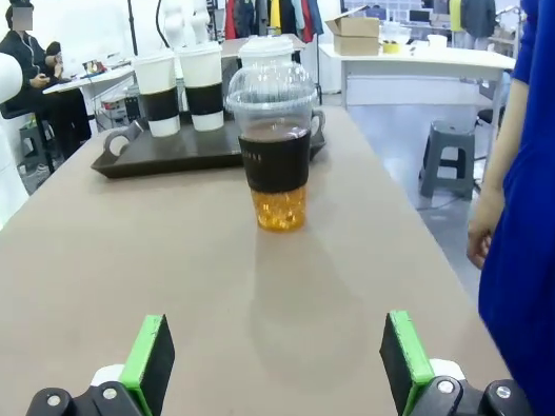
The distance between the lens and pixel <166, 96> is 70.7 centimeters.
Going straight from pixel <137, 124> to pixel <166, 96> covers 12.0 centimeters.
Between pixel <309, 87> and pixel <317, 8>, the greater distance from the camera belongs to pixel <317, 8>.
